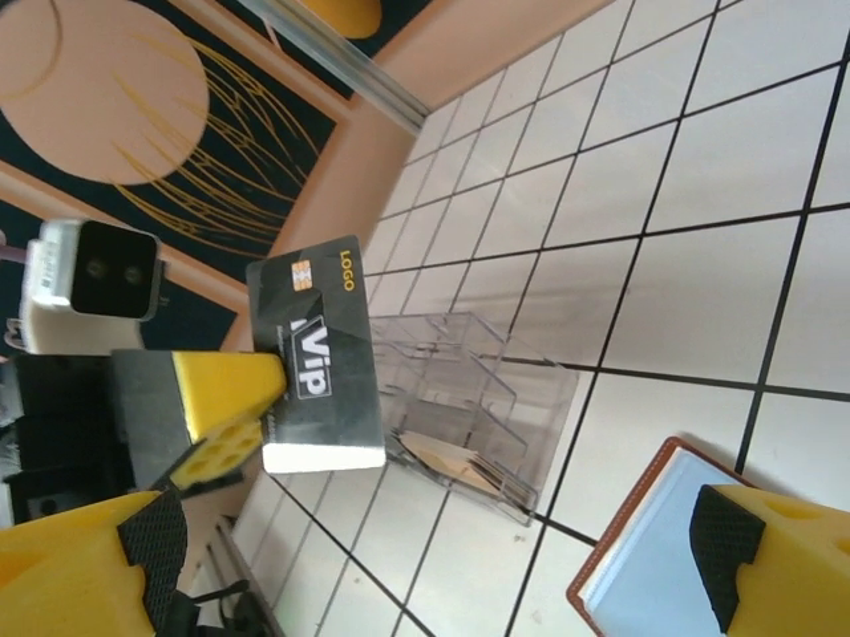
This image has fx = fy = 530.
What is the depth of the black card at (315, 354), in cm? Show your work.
Real size ~ 8.4 cm
Edge pixels: (305, 248), (326, 470)
Apparent size = sqrt((326 - 305)**2 + (470 - 248)**2) = 223 px
Distance from the camera = focal length * real size / apparent size = 530 * 8.4 / 223 = 20.0 cm
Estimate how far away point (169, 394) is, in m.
0.190
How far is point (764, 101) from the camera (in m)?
0.325
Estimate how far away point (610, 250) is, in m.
0.377
